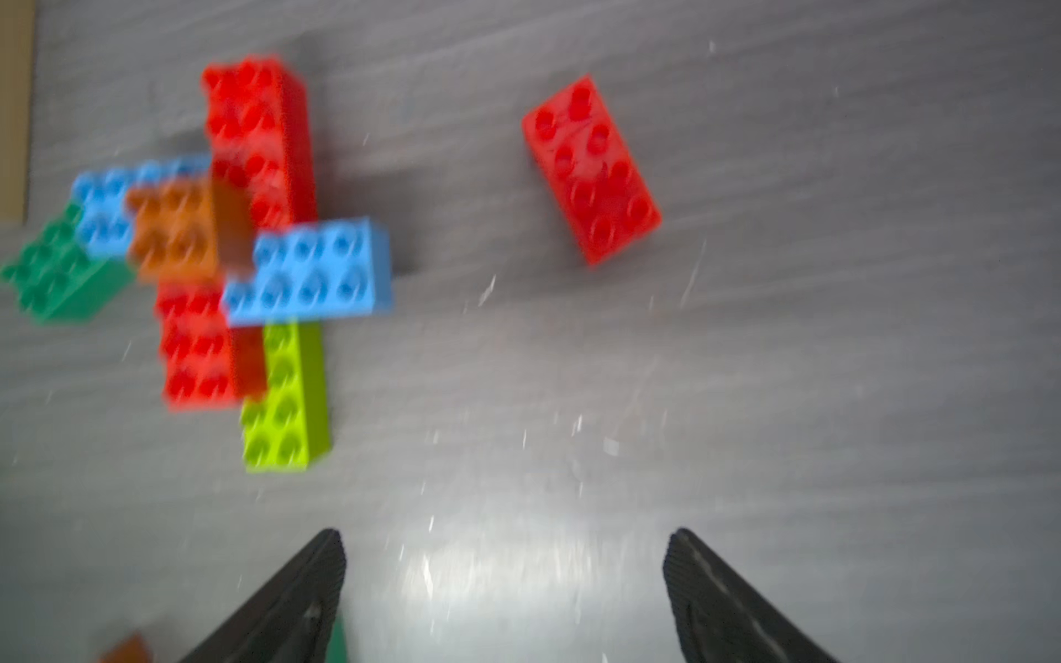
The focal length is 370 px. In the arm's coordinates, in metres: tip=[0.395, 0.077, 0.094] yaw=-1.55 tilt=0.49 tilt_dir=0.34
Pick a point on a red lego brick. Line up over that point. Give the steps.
Red lego brick: pixel (572, 136)
Where the gripper would land: (542, 450)
Offset right in the image ≈ 0.014 m
Offset up in the image ≈ 0.123 m
Image right, in the arm's axes = (cos(yaw), sin(yaw)) = (cos(-1.55), sin(-1.55)) = (0.021, -1.000)
Image up, in the arm's axes = (-sin(yaw), cos(yaw)) = (1.000, 0.021)
Move = offset right * image right + offset up * image up = 0.014 * (0.021, -1.000) + 0.123 * (1.000, 0.021) = (0.123, -0.011) m
Goal = tip + move = (0.395, 0.077) + (0.123, -0.011) = (0.518, 0.066) m
Distance to move = sqrt(0.123^2 + (-0.011)^2) = 0.123 m
Lined up to begin with (within 0.02 m)? 0.123 >= 0.02, so no
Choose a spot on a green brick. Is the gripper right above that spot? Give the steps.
Green brick: pixel (285, 420)
Where the gripper would land: (542, 450)
Offset right in the image ≈ -0.114 m
Offset up in the image ≈ 0.013 m
Image right, in the arm's axes = (cos(yaw), sin(yaw)) = (cos(-1.55), sin(-1.55)) = (0.021, -1.000)
Image up, in the arm's axes = (-sin(yaw), cos(yaw)) = (1.000, 0.021)
Move = offset right * image right + offset up * image up = -0.114 * (0.021, -1.000) + 0.013 * (1.000, 0.021) = (0.011, 0.114) m
Goal = tip + move = (0.395, 0.077) + (0.011, 0.114) = (0.406, 0.191) m
Distance to move = sqrt(0.011^2 + 0.114^2) = 0.115 m
Lined up (within 0.02 m)? 0.115 >= 0.02, so no
